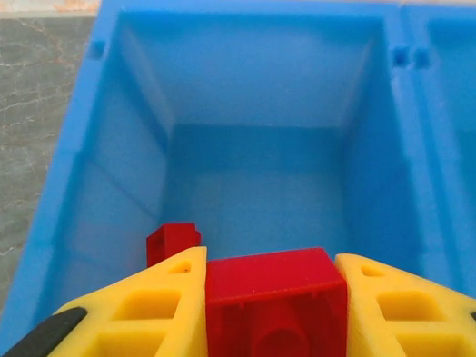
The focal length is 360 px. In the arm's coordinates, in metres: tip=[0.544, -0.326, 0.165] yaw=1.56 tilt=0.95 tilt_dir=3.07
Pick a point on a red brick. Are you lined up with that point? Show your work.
Red brick: at (272, 277)
Where the gripper would land if lowered straight down: (277, 272)
Error right in the image ≈ -0.003 m
Error up in the image ≈ -0.004 m
Image right, in the arm's axes = (cos(yaw), sin(yaw)) = (cos(1.56), sin(1.56)) = (0.011, 1.000)
Image up, in the arm's axes = (-sin(yaw), cos(yaw)) = (-1.000, 0.011)
Move = error right × image right + error up × image up = -0.003 × (0.011, 1.000) + (-0.004) × (-1.000, 0.011) = (0.004, -0.003) m
New position = tip + move = (0.544, -0.326) + (0.004, -0.003) = (0.548, -0.329) m
Distance to move = √(0.004² + (-0.003)²) = 0.005 m
Lined up (within 0.02 m)? 0.005 < 0.02, so yes
